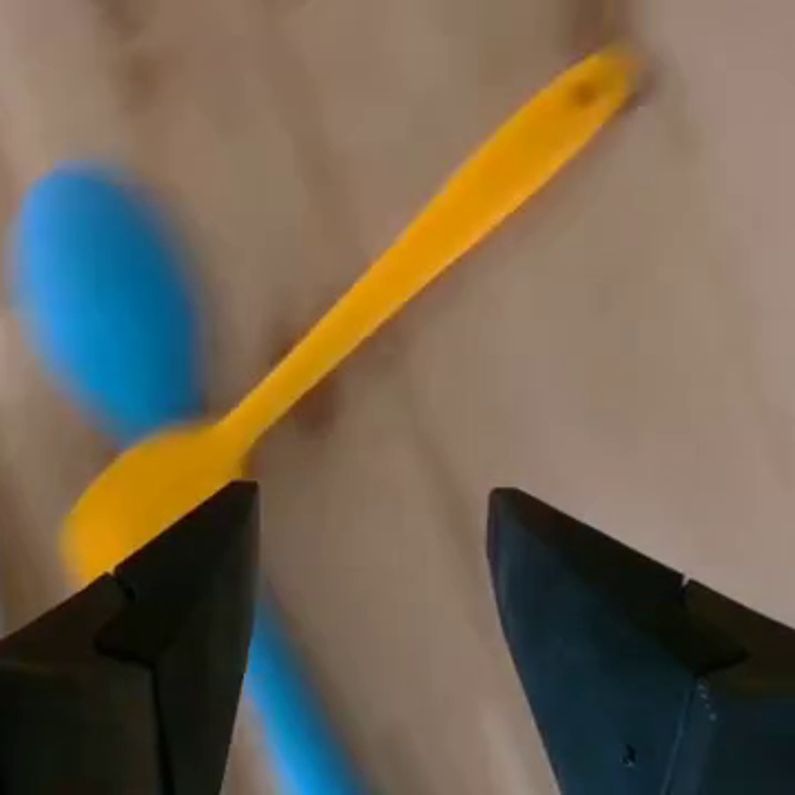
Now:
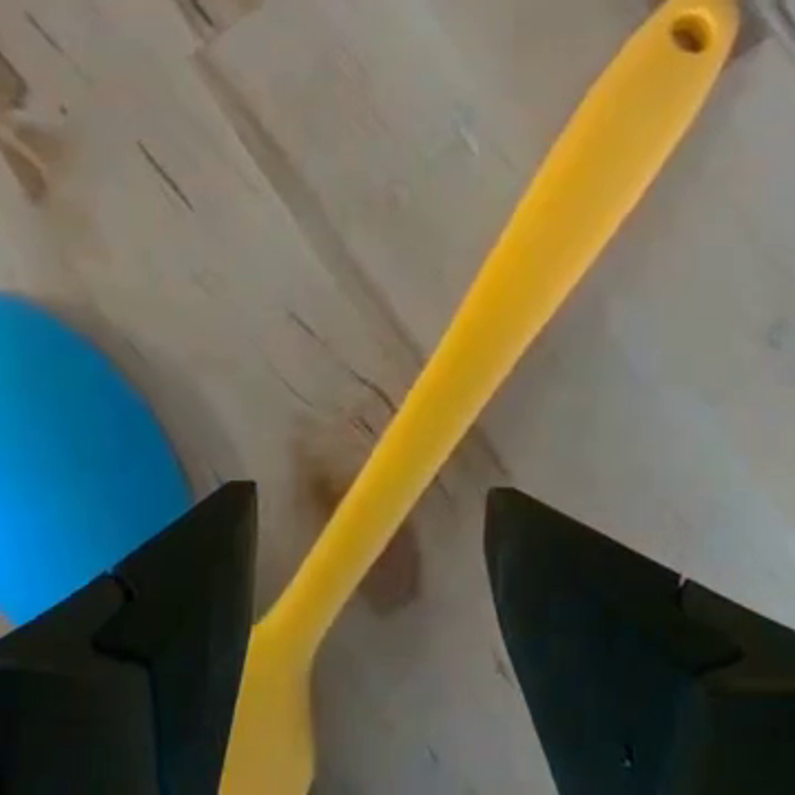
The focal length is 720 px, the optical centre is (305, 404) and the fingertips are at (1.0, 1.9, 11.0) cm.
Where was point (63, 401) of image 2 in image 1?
[123, 253]
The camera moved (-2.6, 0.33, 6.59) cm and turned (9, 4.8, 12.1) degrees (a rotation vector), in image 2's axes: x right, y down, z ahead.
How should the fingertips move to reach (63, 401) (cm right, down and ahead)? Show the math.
In image 1: (123, 253)
Lens distortion: small, but there's too little parallax to triangulate reliably
Depth by eye ≈ 14.4 cm
Right of the camera = (x − centre x) × depth ÷ focal length = (63 − 305) × 14.4 ÷ 720 = -4.8 cm
Down from the camera = (y − centre y) × depth ÷ focal length = (401 − 404) × 14.4 ÷ 720 = -0.1 cm
Offset = (right, down, depth) − fingertips = (-4.8, -0.1, 14.4) − (1.0, 1.9, 11.0) = (-5.8, -2.0, 3.4) cm
Would closing now pinch that exact spot? no
